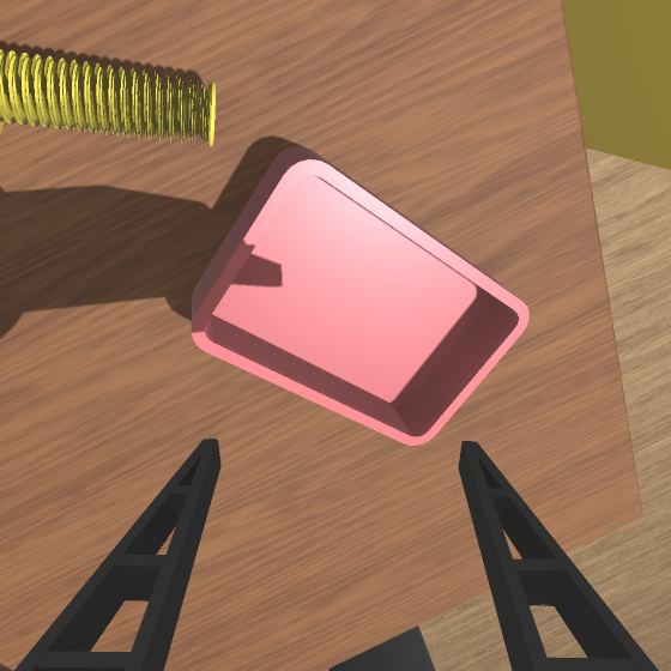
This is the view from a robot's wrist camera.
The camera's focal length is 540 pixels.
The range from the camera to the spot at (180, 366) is 23 centimeters.
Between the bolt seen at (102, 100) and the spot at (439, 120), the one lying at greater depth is the spot at (439, 120).
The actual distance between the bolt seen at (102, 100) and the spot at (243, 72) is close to 5 centimeters.
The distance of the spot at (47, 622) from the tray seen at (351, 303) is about 23 centimeters.
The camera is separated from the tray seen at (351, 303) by 23 centimeters.
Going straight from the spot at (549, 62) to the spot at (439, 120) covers 5 centimeters.
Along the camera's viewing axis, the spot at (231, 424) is 24 centimeters out.
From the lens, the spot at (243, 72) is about 18 centimeters away.
